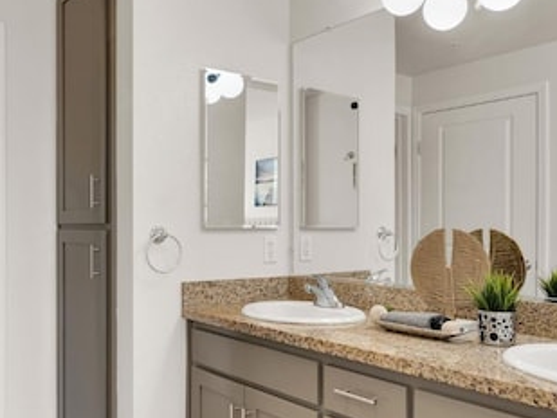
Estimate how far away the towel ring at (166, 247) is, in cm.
232.4
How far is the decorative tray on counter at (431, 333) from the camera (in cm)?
178.0
